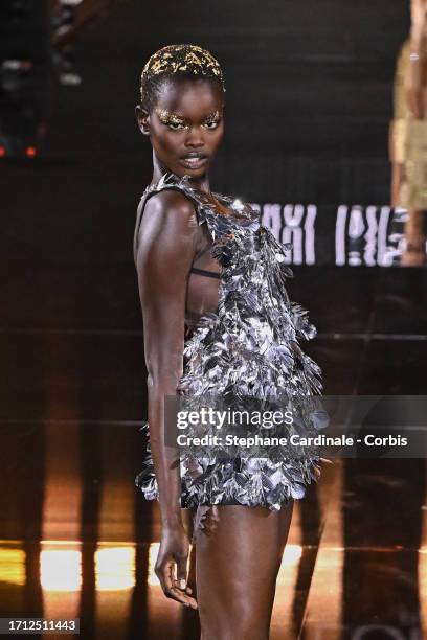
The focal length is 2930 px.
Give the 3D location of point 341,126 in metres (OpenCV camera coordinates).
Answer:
(1.24, -1.88, 28.34)

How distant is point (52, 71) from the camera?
3562 centimetres

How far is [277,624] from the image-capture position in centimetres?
945

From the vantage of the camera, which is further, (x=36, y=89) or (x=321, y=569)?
(x=36, y=89)

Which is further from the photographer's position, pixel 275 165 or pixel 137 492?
pixel 275 165

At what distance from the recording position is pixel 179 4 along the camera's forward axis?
149 ft

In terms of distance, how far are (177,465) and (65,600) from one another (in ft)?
11.9

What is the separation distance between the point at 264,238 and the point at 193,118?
0.42 m

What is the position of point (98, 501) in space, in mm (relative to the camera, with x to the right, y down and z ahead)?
(-464, 735, 11844)

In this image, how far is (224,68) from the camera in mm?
34125

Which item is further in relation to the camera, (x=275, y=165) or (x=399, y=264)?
(x=275, y=165)

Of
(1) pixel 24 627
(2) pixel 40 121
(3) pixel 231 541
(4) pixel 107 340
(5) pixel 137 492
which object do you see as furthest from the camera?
(2) pixel 40 121

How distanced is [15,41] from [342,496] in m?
25.6

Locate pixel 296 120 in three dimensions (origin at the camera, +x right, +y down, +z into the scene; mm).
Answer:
(822, -1969, 28906)

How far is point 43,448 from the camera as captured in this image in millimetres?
13242

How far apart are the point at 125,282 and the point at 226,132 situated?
27.9 feet

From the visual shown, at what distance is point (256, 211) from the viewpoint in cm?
684

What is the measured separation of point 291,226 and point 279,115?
8596 millimetres

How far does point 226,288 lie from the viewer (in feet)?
21.2

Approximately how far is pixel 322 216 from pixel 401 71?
469 inches

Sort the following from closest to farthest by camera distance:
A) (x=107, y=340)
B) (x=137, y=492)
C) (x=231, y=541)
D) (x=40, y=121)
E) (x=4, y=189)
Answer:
(x=231, y=541) → (x=137, y=492) → (x=107, y=340) → (x=4, y=189) → (x=40, y=121)

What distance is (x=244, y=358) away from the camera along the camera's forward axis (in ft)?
21.3

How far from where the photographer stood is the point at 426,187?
23266 millimetres
